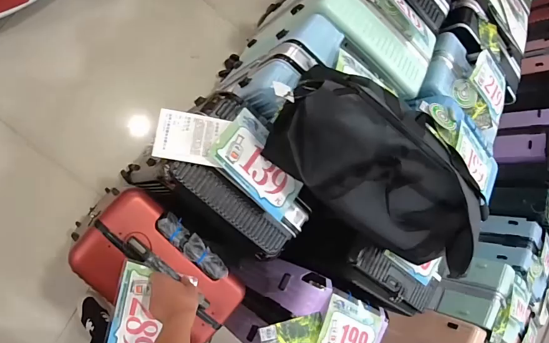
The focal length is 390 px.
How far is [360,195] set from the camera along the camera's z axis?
0.73 m

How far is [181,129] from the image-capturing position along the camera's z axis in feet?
2.39

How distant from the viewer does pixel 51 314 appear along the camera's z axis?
100.9 cm

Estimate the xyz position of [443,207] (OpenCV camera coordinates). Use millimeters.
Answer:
(348, 66, 732)

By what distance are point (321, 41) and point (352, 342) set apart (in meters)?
0.73

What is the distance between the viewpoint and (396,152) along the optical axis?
59.2 cm

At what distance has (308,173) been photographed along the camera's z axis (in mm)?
747

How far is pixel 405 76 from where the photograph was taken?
3.116ft

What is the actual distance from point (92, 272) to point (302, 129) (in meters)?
0.49

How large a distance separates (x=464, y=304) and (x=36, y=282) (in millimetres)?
1517

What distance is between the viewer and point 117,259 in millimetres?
658

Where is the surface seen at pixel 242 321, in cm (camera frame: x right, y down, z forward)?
(-8.2, 40.4, 97.9)

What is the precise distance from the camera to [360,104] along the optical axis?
1.896 ft

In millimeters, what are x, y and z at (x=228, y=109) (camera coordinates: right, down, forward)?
(-94, -128, 785)

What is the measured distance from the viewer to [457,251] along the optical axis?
2.457ft

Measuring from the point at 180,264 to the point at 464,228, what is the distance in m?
0.58

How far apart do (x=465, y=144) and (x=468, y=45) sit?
0.39m
